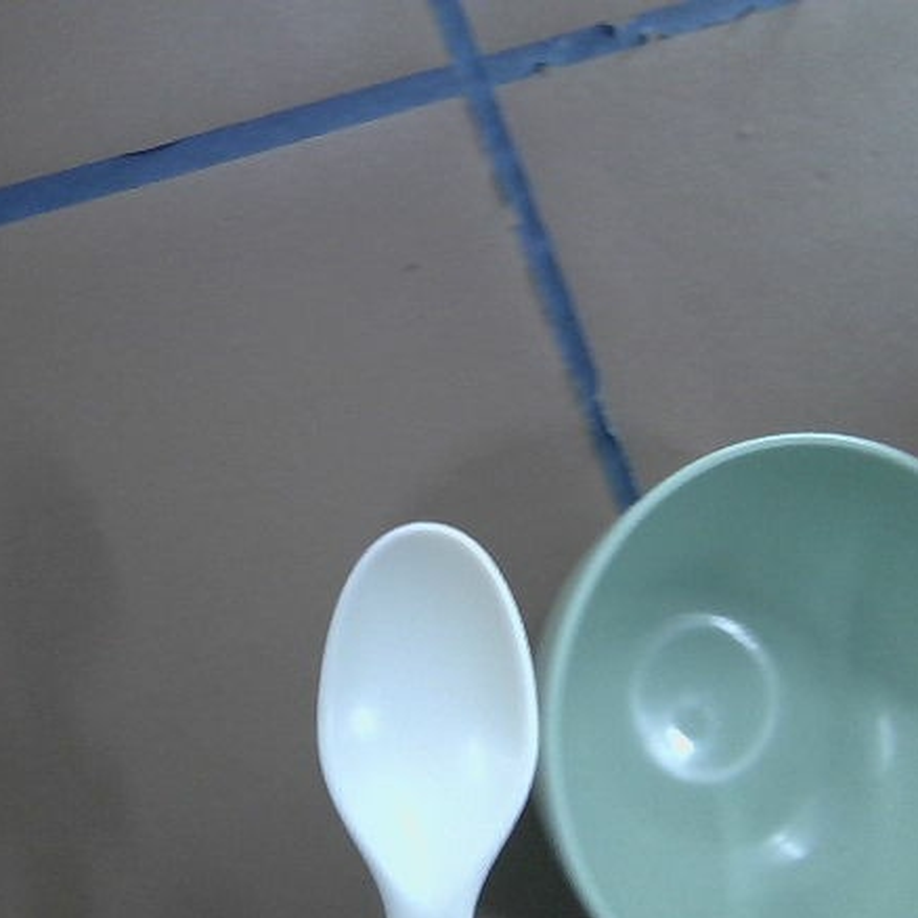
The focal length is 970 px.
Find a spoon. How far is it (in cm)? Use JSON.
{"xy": [428, 701], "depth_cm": 16.1}
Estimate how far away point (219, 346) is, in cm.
26.5
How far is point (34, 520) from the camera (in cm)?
25.1
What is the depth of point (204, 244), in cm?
26.7
